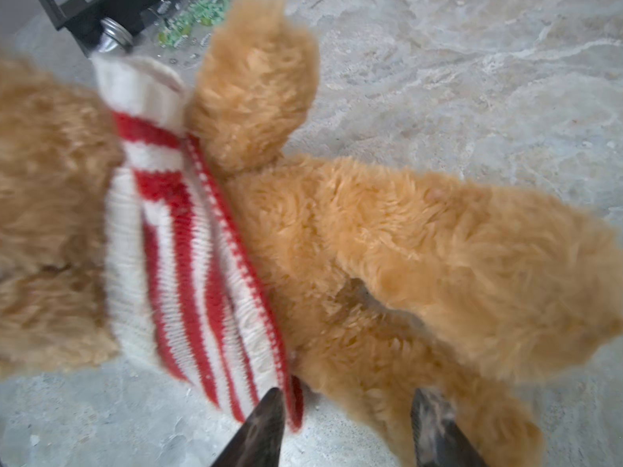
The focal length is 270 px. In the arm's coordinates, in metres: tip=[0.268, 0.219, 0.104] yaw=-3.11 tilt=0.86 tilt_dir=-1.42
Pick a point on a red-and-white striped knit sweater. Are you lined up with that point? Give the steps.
Red-and-white striped knit sweater: at (194, 324)
Going straight down, the gripper lands at: (350, 394)
Gap right in the image ≈ -0.065 m
Gap up in the image ≈ 0.027 m
Image right, in the arm's axes = (cos(yaw), sin(yaw)) = (cos(-3.11), sin(-3.11)) = (-1.000, -0.032)
Image up, in the arm's axes = (-sin(yaw), cos(yaw)) = (0.032, -1.000)
Move = gap right × image right + gap up × image up = -0.065 × (-1.000, -0.032) + 0.027 × (0.032, -1.000) = (0.066, -0.025) m
New position = tip + move = (0.268, 0.219) + (0.066, -0.025) = (0.334, 0.194) m
Length of the move = √(0.066² + (-0.025)²) = 0.071 m
Lined up (within 0.02 m)? 0.071 ≥ 0.02, so no
